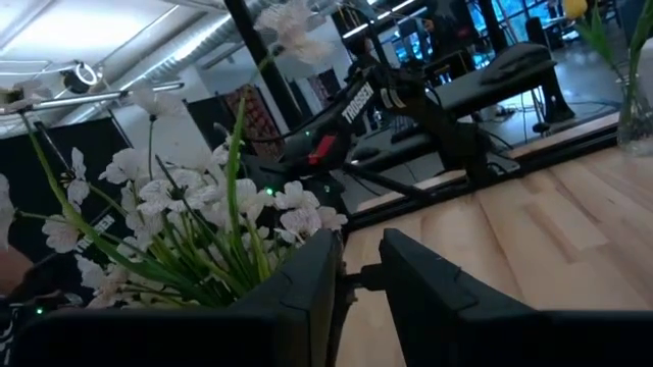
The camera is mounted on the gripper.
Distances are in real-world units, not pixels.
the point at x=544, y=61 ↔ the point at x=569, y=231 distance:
746 mm
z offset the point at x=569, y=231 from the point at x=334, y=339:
175 mm
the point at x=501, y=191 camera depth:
741 mm
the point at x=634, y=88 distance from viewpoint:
611 mm
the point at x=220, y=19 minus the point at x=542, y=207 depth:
4170 mm
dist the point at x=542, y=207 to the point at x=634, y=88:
279 mm
